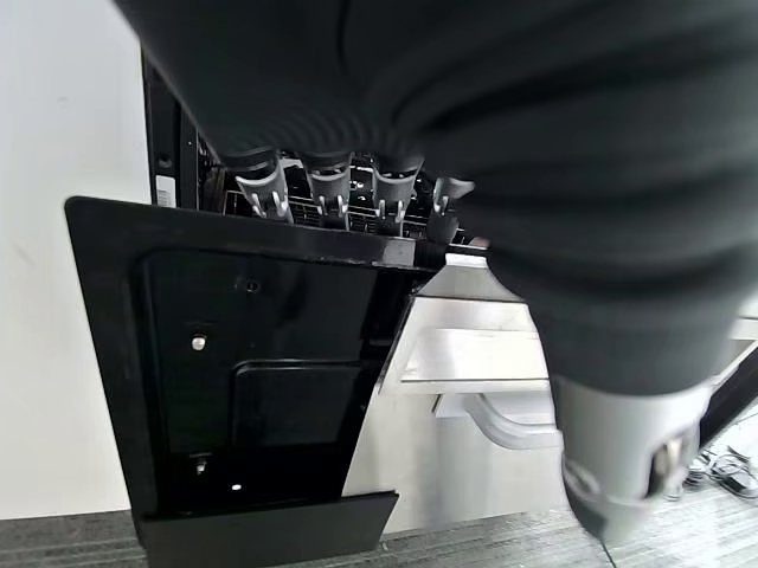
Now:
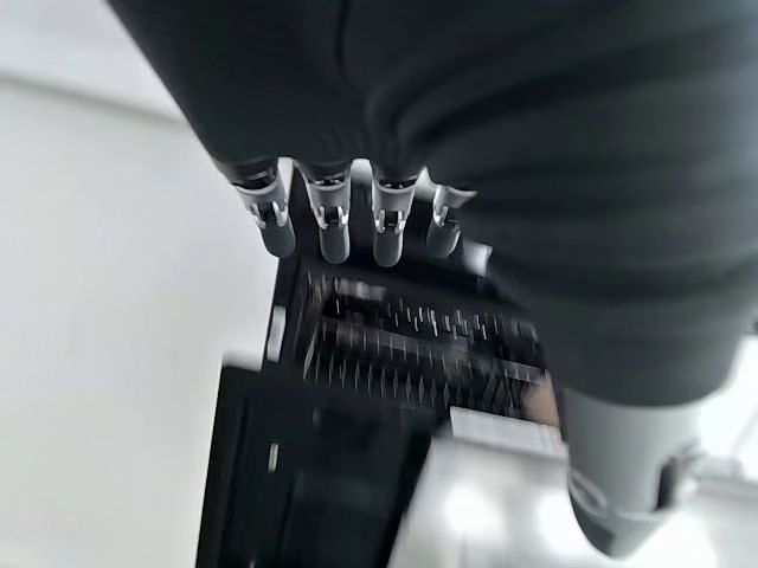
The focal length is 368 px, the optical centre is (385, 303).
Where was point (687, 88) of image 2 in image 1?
on the gripper
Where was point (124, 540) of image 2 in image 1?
[57, 468]
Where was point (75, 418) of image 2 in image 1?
out of view
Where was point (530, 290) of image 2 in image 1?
on the gripper
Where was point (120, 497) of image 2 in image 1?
[32, 430]
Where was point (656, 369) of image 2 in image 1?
on the gripper
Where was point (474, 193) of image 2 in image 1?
on the gripper
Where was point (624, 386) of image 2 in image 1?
on the gripper
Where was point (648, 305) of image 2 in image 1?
on the gripper
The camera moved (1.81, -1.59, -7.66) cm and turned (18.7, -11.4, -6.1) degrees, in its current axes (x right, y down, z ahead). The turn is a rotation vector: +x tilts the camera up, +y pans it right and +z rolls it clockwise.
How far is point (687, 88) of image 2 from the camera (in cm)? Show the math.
Match in image 1: it moves with the camera, so can't triangulate
Depth ≈ 4.6 cm
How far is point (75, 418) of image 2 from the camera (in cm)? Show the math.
Match in image 1: out of view, so can't triangulate
Depth ≈ 55.6 cm
